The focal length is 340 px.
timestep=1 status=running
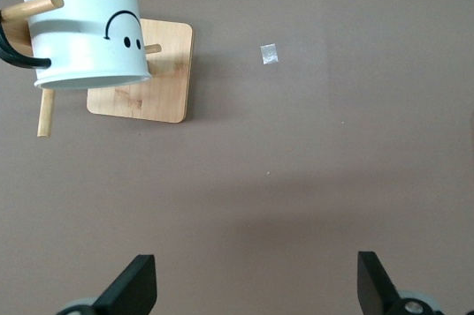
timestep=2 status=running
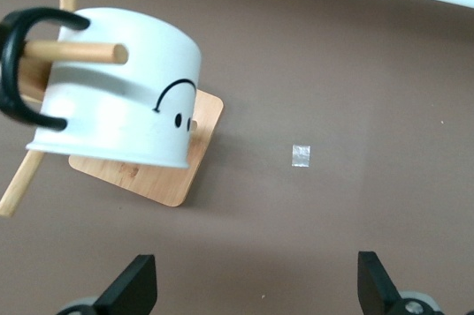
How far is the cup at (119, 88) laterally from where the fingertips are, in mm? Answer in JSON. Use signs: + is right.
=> {"right_mm": -80}
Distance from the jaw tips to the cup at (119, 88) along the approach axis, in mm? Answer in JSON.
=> {"result_mm": 34}
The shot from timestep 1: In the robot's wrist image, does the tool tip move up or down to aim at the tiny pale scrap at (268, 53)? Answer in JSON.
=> {"result": "up"}
